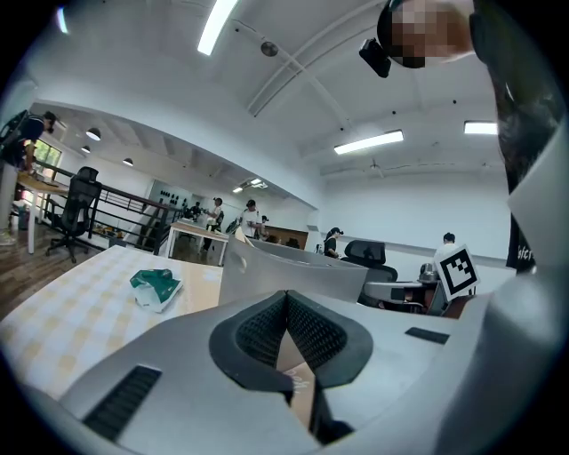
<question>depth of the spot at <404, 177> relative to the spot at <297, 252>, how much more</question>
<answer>roughly 2.09 meters</answer>
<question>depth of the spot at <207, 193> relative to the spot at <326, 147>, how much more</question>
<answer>roughly 2.61 meters</answer>
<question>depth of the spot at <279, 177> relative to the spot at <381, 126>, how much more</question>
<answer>roughly 1.31 meters</answer>
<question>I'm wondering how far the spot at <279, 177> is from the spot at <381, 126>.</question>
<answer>roughly 2.59 meters</answer>
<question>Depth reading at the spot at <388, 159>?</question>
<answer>roughly 2.62 meters</answer>
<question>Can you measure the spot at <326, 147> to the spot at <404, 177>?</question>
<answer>roughly 2.17 meters</answer>
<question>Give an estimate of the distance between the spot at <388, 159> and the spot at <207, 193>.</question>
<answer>roughly 6.78 meters</answer>
